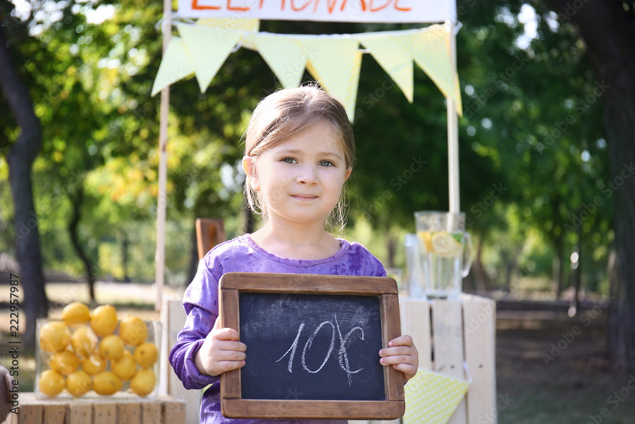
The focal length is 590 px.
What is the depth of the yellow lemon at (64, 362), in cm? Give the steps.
Opposite edges: (49, 362), (79, 362)
Real size ≈ 12.3 cm
Size in pixels = 79 - 49 = 30 px
Depth = focal length × real size / size in pixels = 590 × 12.3 / 30 = 241.9 cm
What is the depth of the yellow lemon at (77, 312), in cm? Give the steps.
Opposite edges: (61, 314), (90, 314)
Real size ≈ 11.8 cm
Size in pixels = 90 - 61 = 29 px
Depth = focal length × real size / size in pixels = 590 × 11.8 / 29 = 240.1 cm
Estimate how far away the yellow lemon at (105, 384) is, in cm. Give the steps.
Opposite edges: (92, 385), (122, 385)
Real size ≈ 12.5 cm
Size in pixels = 122 - 92 = 30 px
Depth = focal length × real size / size in pixels = 590 × 12.5 / 30 = 245.8 cm
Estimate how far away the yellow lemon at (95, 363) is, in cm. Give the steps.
Opposite edges: (83, 370), (104, 359)
Real size ≈ 9.8 cm
Size in pixels = √((104 - 83)² + (370 - 359)²) = 24 px
Depth = focal length × real size / size in pixels = 590 × 9.8 / 24 = 240.9 cm
